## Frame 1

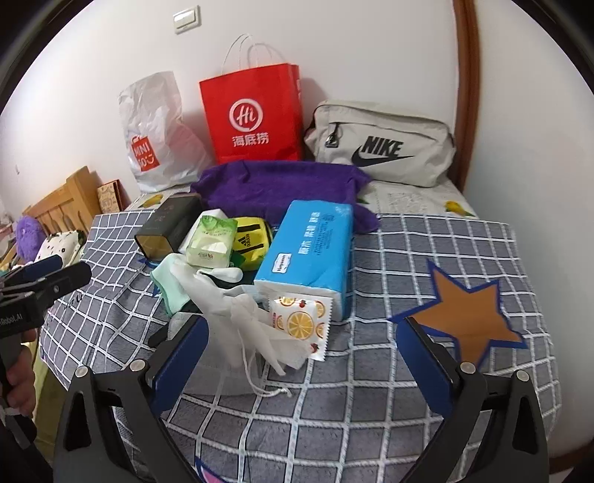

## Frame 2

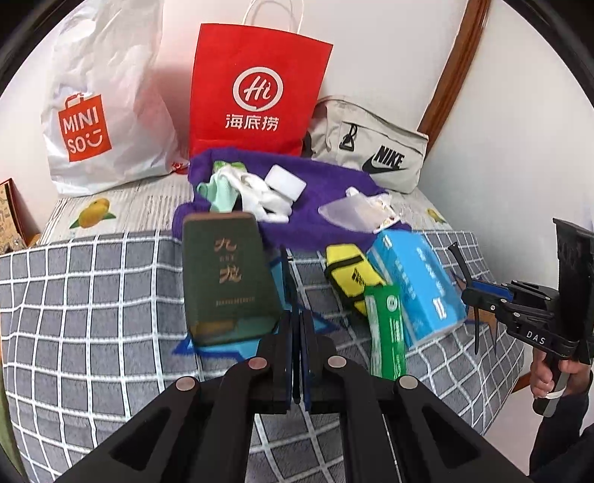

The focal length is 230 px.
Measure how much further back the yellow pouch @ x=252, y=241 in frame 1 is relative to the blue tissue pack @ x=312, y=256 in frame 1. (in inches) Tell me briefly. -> Around 3.7 inches deeper.
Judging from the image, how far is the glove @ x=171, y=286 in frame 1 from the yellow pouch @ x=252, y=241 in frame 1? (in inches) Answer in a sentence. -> I'd say 5.3 inches.
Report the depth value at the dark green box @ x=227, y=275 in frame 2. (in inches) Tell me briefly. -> Depth: 7.2 inches.
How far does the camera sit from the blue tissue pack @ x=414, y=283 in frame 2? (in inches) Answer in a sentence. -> The camera is 9.9 inches from the blue tissue pack @ x=414, y=283 in frame 2.
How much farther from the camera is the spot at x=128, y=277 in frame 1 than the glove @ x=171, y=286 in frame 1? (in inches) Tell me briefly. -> By about 1.9 inches.
